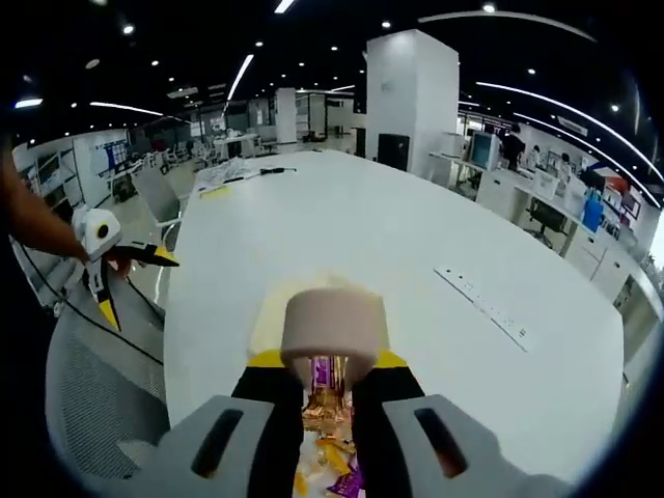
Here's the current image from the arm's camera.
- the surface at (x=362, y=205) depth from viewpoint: 75.9cm
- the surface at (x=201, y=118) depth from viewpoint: 527.8cm
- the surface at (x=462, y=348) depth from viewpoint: 29.6cm
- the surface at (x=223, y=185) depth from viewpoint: 100.7cm
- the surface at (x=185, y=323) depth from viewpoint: 33.4cm
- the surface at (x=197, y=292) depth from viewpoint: 40.2cm
